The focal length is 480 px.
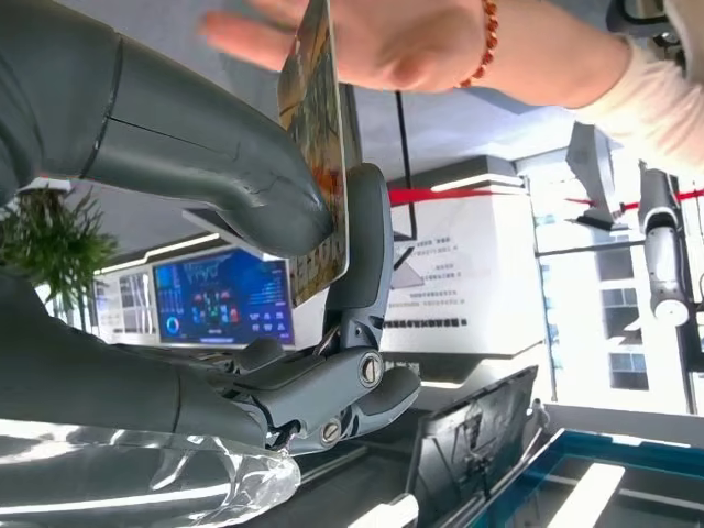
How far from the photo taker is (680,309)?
1.58 meters

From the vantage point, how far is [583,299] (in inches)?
236.15

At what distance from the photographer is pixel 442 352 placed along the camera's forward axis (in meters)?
5.80

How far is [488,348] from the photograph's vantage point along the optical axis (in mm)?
5481

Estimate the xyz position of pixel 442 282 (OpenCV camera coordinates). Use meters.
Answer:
(1.090, 0.222, 5.840)

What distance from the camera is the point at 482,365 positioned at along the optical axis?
18.006 ft

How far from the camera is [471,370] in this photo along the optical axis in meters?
5.54

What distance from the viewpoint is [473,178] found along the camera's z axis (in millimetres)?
5733

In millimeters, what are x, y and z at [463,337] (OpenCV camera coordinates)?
(1301, 861, 5654)

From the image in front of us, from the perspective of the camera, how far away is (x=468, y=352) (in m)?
5.61
